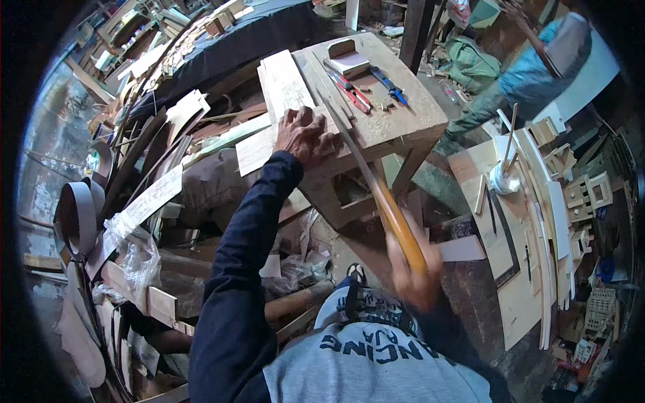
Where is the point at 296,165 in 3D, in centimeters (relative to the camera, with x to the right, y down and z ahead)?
(-6.8, -7.7, 36.0)

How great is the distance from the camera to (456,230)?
3.008ft

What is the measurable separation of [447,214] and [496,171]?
1.03m

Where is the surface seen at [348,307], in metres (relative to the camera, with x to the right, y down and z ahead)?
(0.033, 0.230, 0.442)

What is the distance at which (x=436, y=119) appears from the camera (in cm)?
41.0

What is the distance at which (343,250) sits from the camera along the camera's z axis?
1.33 metres

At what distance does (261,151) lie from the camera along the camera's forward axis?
40.6cm

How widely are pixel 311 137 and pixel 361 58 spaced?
0.32m

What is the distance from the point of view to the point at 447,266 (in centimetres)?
120.2

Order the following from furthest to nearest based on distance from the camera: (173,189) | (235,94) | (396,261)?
(235,94) → (173,189) → (396,261)

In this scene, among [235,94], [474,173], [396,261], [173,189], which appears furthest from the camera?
[235,94]

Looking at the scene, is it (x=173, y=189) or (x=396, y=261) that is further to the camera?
(x=173, y=189)

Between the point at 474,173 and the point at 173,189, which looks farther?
the point at 173,189

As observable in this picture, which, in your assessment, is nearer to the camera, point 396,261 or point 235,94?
point 396,261

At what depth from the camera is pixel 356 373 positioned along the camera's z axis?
0.17 m

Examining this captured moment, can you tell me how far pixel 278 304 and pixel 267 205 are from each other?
76.0 centimetres

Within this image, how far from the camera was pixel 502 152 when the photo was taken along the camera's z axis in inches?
17.40

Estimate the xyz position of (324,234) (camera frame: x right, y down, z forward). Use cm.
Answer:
(-6.7, 17.6, 137.5)

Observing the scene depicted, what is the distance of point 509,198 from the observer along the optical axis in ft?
1.43

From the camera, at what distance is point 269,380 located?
0.473ft

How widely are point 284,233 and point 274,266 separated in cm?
53.5

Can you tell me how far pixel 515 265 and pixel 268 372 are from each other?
2.044ft

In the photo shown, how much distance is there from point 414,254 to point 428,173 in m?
1.27
